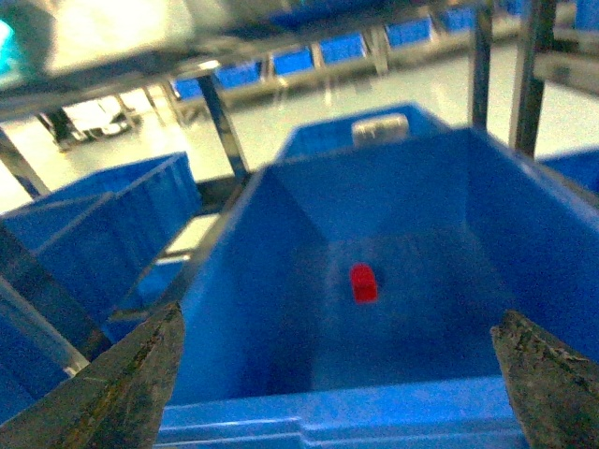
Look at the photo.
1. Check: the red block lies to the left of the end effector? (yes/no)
no
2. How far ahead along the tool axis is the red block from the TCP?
340 mm
